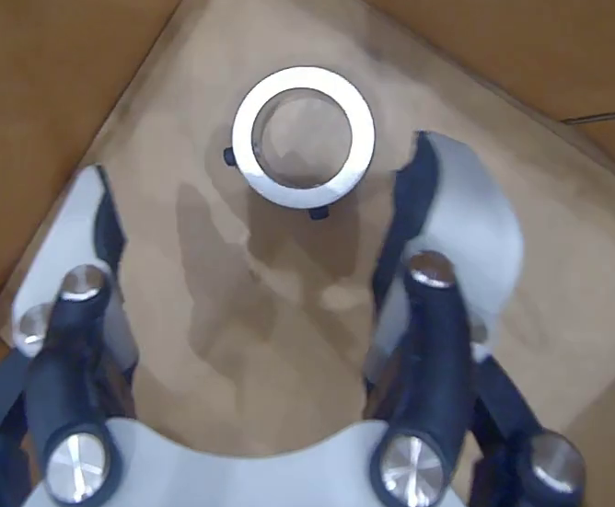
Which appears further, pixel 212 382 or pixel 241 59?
pixel 212 382

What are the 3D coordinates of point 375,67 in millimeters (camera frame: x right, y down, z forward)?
(24, -66, 150)

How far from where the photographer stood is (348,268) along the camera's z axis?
0.169 metres

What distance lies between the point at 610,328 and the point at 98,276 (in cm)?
16.3

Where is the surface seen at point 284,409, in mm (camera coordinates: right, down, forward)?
(-11, 61, 187)

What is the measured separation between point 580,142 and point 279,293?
0.118 m

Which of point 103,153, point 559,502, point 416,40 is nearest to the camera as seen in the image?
point 559,502

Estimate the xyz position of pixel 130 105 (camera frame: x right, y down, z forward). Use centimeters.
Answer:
(-7.5, -6.1, 16.9)

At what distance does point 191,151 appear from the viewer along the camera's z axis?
0.554 ft

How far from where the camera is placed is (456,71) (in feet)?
0.482

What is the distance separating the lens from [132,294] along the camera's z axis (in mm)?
188

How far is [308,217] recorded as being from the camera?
16.7 centimetres

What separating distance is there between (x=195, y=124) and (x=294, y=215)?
5.4cm

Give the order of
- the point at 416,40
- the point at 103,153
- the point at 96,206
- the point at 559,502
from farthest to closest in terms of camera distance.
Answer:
the point at 103,153, the point at 416,40, the point at 96,206, the point at 559,502

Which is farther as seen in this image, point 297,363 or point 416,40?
point 297,363

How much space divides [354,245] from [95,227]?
0.097 m

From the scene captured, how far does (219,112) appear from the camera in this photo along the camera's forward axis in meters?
0.163

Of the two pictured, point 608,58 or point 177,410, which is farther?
point 177,410

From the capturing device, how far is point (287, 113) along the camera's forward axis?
0.159 metres

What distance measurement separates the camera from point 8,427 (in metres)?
0.077

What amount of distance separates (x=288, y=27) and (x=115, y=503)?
14.9cm

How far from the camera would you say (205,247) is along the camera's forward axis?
17.7 cm

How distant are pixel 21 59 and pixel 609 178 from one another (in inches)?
7.47
